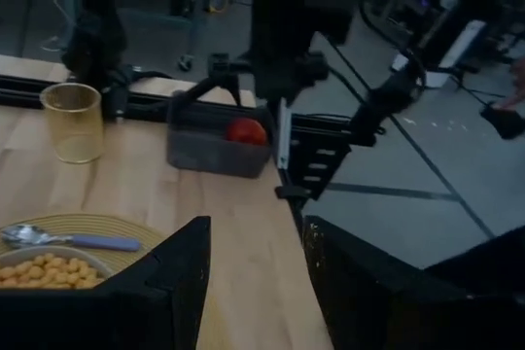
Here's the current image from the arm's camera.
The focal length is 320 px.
If I rotate the picture 90 degrees clockwise, is the gripper below or above the cereal ball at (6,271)?

below

Would someone who claims the cereal ball lies right of the image centre be mistaken?

yes

